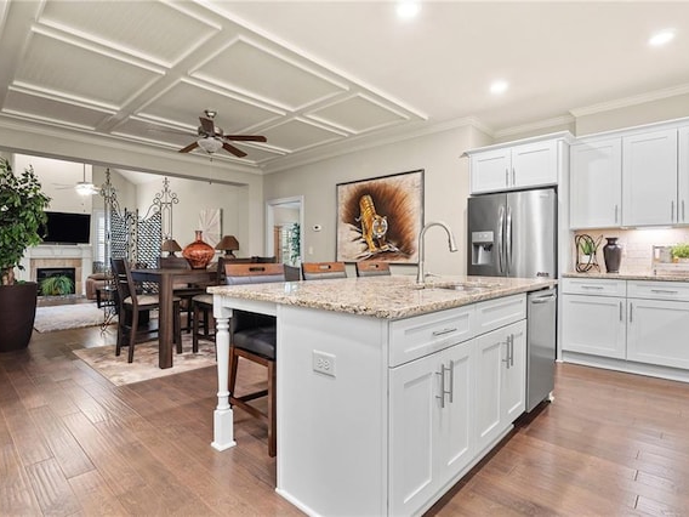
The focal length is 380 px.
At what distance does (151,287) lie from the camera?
6262mm

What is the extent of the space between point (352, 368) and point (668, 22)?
323cm

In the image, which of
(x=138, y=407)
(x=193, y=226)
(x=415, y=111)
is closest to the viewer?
(x=138, y=407)

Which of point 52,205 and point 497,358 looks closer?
point 497,358

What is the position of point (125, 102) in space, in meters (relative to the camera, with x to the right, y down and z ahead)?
(-2.26, -1.61, 4.06)

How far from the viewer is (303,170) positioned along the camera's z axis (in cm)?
651

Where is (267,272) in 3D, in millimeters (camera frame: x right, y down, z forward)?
(-504, 93, 2549)

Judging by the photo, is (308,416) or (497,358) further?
(497,358)

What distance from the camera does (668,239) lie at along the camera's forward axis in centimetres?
363

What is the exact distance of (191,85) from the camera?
3652 mm

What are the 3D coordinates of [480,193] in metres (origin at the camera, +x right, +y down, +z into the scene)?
(1.58, -0.75, 4.40)

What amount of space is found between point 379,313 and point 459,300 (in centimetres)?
48

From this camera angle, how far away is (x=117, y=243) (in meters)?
8.56

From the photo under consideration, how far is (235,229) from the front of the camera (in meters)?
7.61

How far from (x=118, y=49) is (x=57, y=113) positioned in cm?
191

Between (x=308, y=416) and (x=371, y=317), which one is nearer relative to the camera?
(x=371, y=317)

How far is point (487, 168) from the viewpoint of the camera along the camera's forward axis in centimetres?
430

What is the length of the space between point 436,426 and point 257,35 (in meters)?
2.82

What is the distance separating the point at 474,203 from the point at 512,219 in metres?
0.45

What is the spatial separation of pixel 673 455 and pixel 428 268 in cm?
316

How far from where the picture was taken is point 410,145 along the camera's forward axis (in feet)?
16.5

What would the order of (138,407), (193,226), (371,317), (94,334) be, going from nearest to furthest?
(371,317) < (138,407) < (94,334) < (193,226)

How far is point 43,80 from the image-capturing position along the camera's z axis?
3.56 meters
